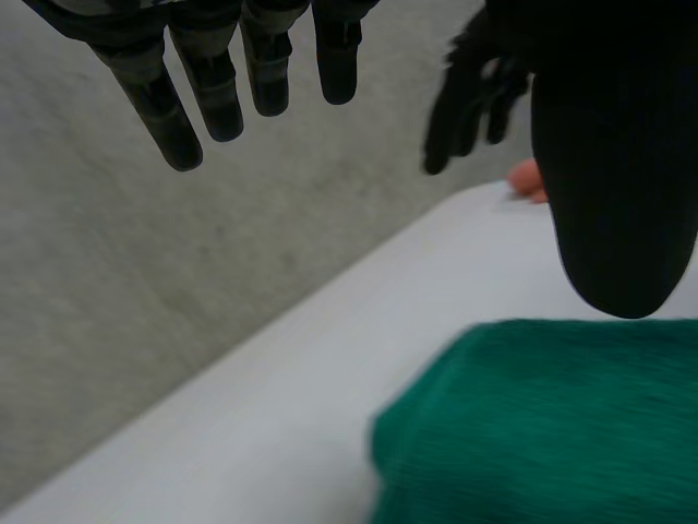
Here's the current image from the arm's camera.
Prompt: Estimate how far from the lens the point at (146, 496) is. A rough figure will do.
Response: 38 cm

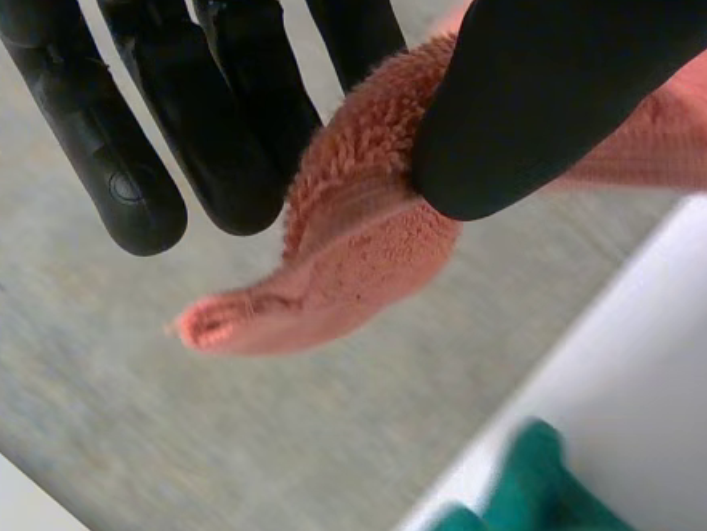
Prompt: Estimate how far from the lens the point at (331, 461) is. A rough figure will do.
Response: 65 cm

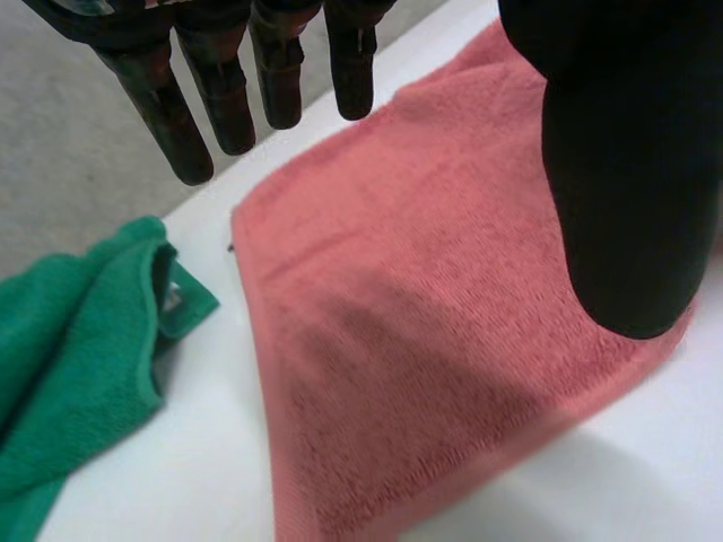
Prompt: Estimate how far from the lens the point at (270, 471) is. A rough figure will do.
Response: 20 cm

